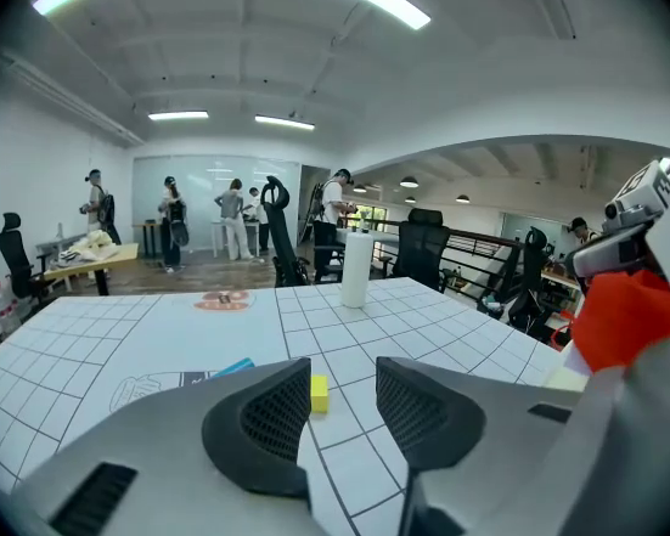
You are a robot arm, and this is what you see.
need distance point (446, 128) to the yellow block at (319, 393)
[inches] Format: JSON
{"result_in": 125.3}
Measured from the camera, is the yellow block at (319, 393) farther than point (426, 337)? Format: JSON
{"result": false}
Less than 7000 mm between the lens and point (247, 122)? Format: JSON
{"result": true}
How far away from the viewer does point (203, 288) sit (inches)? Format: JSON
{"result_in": 86.3}
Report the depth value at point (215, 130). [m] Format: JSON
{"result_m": 3.475}
